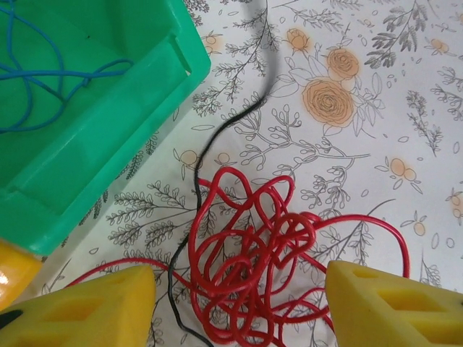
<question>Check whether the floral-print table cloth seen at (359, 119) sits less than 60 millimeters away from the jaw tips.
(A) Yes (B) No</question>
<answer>B</answer>
